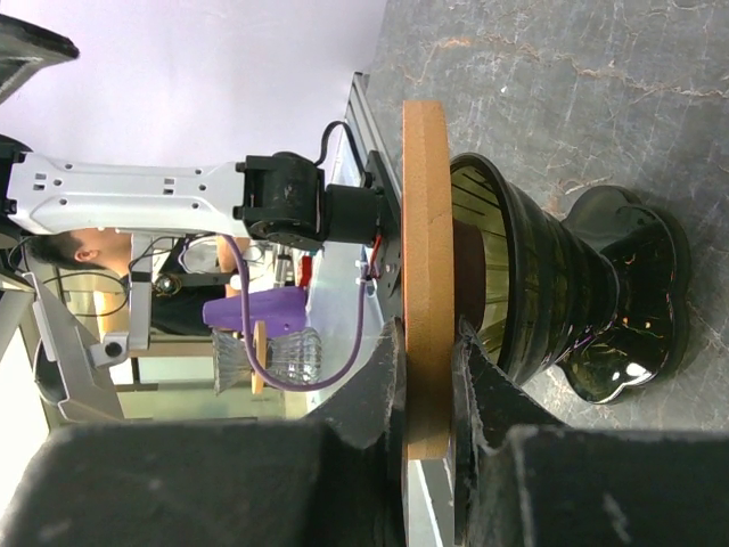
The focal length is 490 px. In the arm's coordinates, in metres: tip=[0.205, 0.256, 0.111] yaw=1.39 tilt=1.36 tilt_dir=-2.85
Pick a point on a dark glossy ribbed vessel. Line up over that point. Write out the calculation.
Dark glossy ribbed vessel: at (587, 274)
Where the gripper would land: (560, 333)
Error right in the picture ≈ -0.005 m (as if seen from straight overhead; perspective puts the point's pixel right of the landing spot)
Error up in the picture ≈ 0.022 m
Picture right, in the arm's axes = (cos(yaw), sin(yaw)) = (cos(1.39), sin(1.39)) = (0.180, 0.984)
Picture up, in the arm's axes = (-sin(yaw), cos(yaw)) = (-0.984, 0.180)
Move = error right × picture right + error up × picture up = -0.005 × (0.180, 0.984) + 0.022 × (-0.984, 0.180) = (-0.023, -0.001) m
Goal = tip + move = (0.205, 0.256) + (-0.023, -0.001) = (0.182, 0.255) m
Length of the move = √((-0.023)² + (-0.001)²) = 0.023 m
Lined up before the move (within 0.02 m)? 0.023 ≥ 0.02, so no
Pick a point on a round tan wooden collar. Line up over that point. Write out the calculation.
Round tan wooden collar: at (425, 198)
Where the gripper would land: (560, 333)
Error right in the picture ≈ 0.034 m (as if seen from straight overhead; perspective puts the point's pixel left of the landing spot)
Error up in the picture ≈ 0.029 m
Picture right, in the arm's axes = (cos(yaw), sin(yaw)) = (cos(1.39), sin(1.39)) = (0.180, 0.984)
Picture up, in the arm's axes = (-sin(yaw), cos(yaw)) = (-0.984, 0.180)
Move = error right × picture right + error up × picture up = 0.034 × (0.180, 0.984) + 0.029 × (-0.984, 0.180) = (-0.022, 0.039) m
Goal = tip + move = (0.205, 0.256) + (-0.022, 0.039) = (0.183, 0.295) m
Length of the move = √((-0.022)² + 0.039²) = 0.045 m
Lined up before the move (within 0.02 m)? 0.045 ≥ 0.02, so no
